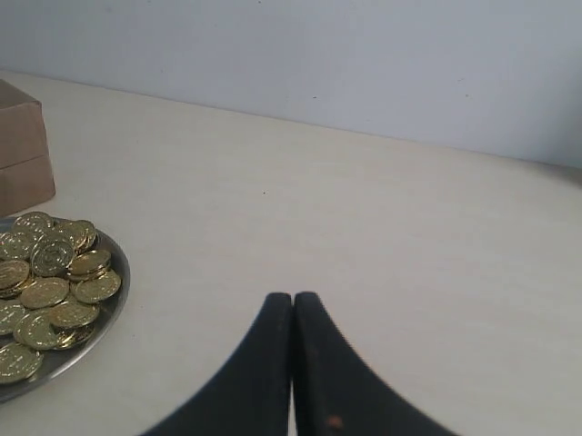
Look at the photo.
Distance of the surface at (244,18) from the lens? Reply in plain English.

23.4 inches, roughly.

Estimate depth: the plate at (116,301). Reply in plain English.

The camera is 13.1 inches from the plate at (116,301).

Quick one: depth of the surface at (63,162)? Reply in plain English.

I'd say 20.3 inches.

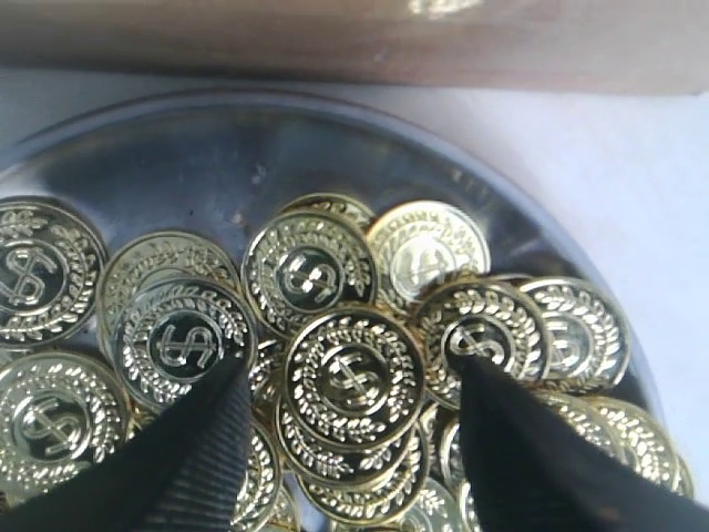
Distance of the surface at (497,498) from the lens? Reply in plain English.

3.7 inches, roughly.

Estimate depth: the surface at (129,102). Reply in plain English.

The camera is 5.0 inches from the surface at (129,102).

Quick one: depth of the surface at (224,269)? Reply in plain English.

I'd say 5.0 inches.

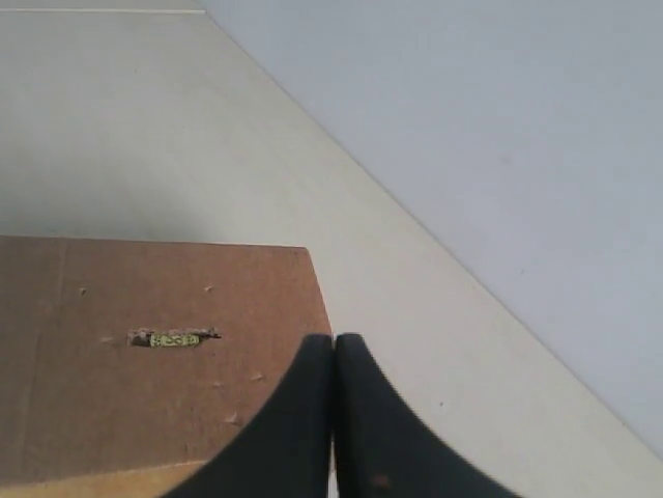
Distance of the coin at (173,339) from the lens? Reply in plain English.

10.1 inches, roughly.

Estimate depth: the surface at (181,204). Reply in plain English.

The camera is 18.5 inches from the surface at (181,204).

Quick one: depth of the surface at (575,206)? Reply in plain English.

I'd say 16.5 inches.

